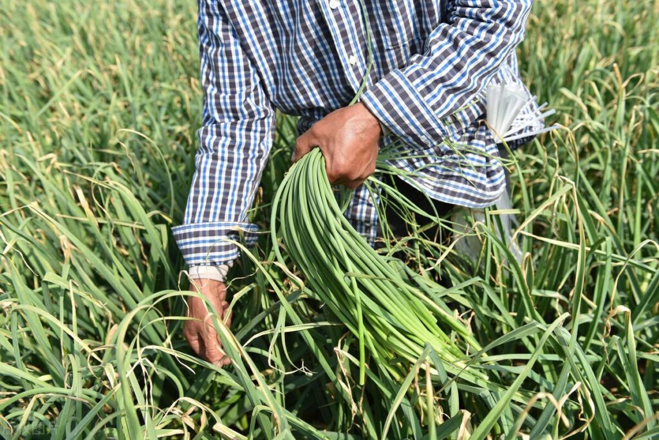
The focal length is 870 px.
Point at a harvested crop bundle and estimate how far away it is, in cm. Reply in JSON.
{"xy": [361, 279], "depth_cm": 109.1}
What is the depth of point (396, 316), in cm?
109.7
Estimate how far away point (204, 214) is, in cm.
131.1
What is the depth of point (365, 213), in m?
1.35
